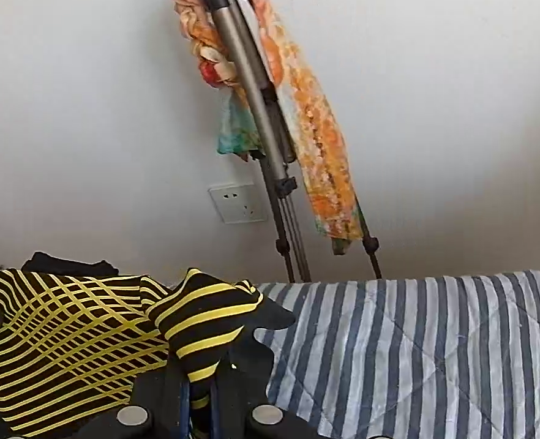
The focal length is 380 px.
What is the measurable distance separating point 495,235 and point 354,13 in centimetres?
44.4

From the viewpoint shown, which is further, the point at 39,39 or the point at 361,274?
the point at 361,274

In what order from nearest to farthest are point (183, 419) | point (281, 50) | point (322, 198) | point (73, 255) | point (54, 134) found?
1. point (183, 419)
2. point (281, 50)
3. point (322, 198)
4. point (54, 134)
5. point (73, 255)

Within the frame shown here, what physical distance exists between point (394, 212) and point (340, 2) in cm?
34.8

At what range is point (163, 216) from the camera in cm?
74.8

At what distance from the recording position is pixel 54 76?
1.823 ft

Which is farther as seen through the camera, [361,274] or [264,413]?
[361,274]

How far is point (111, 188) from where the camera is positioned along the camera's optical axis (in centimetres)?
72.3

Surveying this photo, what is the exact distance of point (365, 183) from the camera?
0.601 meters

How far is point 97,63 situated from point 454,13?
0.538 m

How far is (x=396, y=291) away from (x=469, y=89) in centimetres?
31.2

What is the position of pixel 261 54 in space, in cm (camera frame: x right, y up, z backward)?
(-0.3, 16.9, -36.3)

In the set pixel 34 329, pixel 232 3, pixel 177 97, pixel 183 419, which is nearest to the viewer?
pixel 183 419

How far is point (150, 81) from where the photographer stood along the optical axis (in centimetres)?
54.7

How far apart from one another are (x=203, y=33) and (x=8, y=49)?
0.449 meters

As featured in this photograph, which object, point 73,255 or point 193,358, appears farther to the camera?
point 73,255

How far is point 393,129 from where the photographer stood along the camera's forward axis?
1.731 ft

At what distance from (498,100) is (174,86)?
0.487m

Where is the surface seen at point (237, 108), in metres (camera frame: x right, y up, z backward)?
(-0.034, 0.128, -0.422)

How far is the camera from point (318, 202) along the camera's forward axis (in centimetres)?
48.7

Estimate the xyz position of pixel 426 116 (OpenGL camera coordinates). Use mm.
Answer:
(230, 148, -500)

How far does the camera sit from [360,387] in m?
0.289

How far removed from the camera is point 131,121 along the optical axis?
604mm
